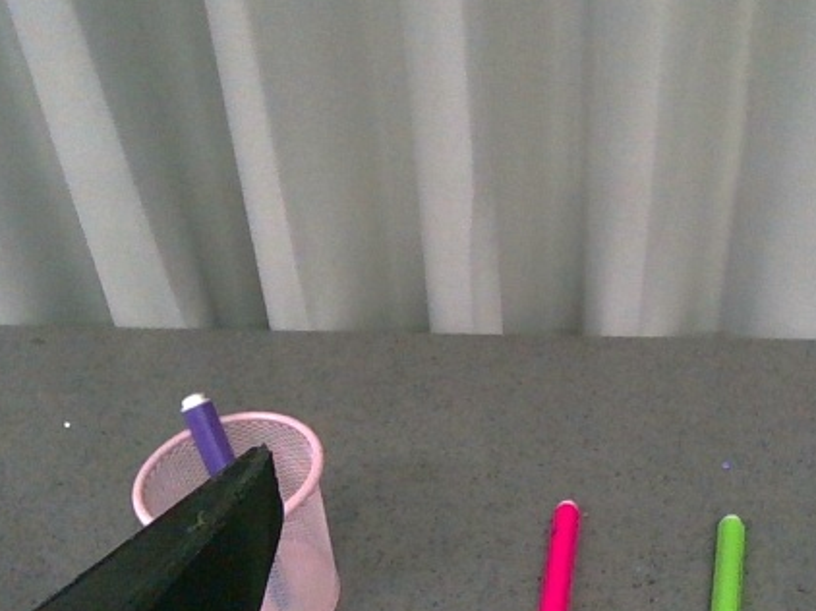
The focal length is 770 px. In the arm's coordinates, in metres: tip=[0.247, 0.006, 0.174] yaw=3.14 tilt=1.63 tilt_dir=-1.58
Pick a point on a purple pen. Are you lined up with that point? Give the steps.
Purple pen: at (200, 412)
Where the gripper would land if lowered straight down: below the picture
Gap right in the picture ≈ -0.164 m
Gap up in the picture ≈ 0.222 m
Picture right, in the arm's axes = (cos(yaw), sin(yaw)) = (cos(3.14), sin(3.14)) = (-1.000, 0.002)
Picture up, in the arm's axes = (-sin(yaw), cos(yaw)) = (-0.002, -1.000)
Move = gap right · picture right + gap up · picture up = -0.164 · (-1.000, 0.002) + 0.222 · (-0.002, -1.000) = (0.164, -0.222) m
New position = tip + move = (0.247, 0.006) + (0.164, -0.222) = (0.411, -0.216) m
Distance to move = √(0.164² + (-0.222)²) = 0.276 m
Lined up (within 0.02 m)? 0.276 ≥ 0.02, so no
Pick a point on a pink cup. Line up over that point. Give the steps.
Pink cup: at (302, 586)
Where the gripper would land if lowered straight down: below the picture
Gap right in the picture ≈ -0.120 m
Gap up in the picture ≈ 0.190 m
Picture right, in the arm's axes = (cos(yaw), sin(yaw)) = (cos(3.14), sin(3.14)) = (-1.000, 0.002)
Picture up, in the arm's axes = (-sin(yaw), cos(yaw)) = (-0.002, -1.000)
Move = gap right · picture right + gap up · picture up = -0.120 · (-1.000, 0.002) + 0.190 · (-0.002, -1.000) = (0.120, -0.190) m
New position = tip + move = (0.247, 0.006) + (0.120, -0.190) = (0.367, -0.184) m
Distance to move = √(0.120² + (-0.190)²) = 0.225 m
Lined up to begin with (within 0.02 m)? 0.225 ≥ 0.02, so no
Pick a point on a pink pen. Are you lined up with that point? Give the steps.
Pink pen: at (565, 524)
Where the gripper would land if lowered straight down: below the picture
Gap right in the picture ≈ 0.011 m
Gap up in the picture ≈ 0.262 m
Picture right, in the arm's axes = (cos(yaw), sin(yaw)) = (cos(3.14), sin(3.14)) = (-1.000, 0.002)
Picture up, in the arm's axes = (-sin(yaw), cos(yaw)) = (-0.002, -1.000)
Move = gap right · picture right + gap up · picture up = 0.011 · (-1.000, 0.002) + 0.262 · (-0.002, -1.000) = (-0.012, -0.262) m
New position = tip + move = (0.247, 0.006) + (-0.012, -0.262) = (0.235, -0.256) m
Distance to move = √((-0.012)² + (-0.262)²) = 0.262 m
Lined up (within 0.02 m)? 0.262 ≥ 0.02, so no
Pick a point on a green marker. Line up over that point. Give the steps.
Green marker: at (728, 561)
Where the gripper would land if lowered straight down: below the picture
Gap right in the picture ≈ 0.100 m
Gap up in the picture ≈ 0.236 m
Picture right, in the arm's axes = (cos(yaw), sin(yaw)) = (cos(3.14), sin(3.14)) = (-1.000, 0.002)
Picture up, in the arm's axes = (-sin(yaw), cos(yaw)) = (-0.002, -1.000)
Move = gap right · picture right + gap up · picture up = 0.100 · (-1.000, 0.002) + 0.236 · (-0.002, -1.000) = (-0.100, -0.236) m
New position = tip + move = (0.247, 0.006) + (-0.100, -0.236) = (0.147, -0.230) m
Distance to move = √((-0.100)² + (-0.236)²) = 0.256 m
Lined up to begin with (within 0.02 m)? 0.256 ≥ 0.02, so no
